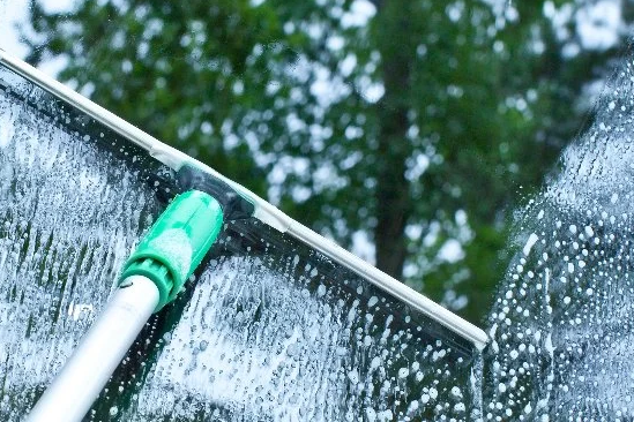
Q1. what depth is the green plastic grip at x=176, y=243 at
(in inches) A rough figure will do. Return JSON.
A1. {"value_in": 37}

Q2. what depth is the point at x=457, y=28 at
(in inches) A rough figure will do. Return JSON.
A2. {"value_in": 45}

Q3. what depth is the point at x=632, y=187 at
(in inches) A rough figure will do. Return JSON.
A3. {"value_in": 44}

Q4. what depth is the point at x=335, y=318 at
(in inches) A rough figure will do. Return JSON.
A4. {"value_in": 41}

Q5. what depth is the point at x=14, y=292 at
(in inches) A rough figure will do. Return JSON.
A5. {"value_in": 41}

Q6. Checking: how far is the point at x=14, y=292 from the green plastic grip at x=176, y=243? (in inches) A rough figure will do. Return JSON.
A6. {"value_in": 6}

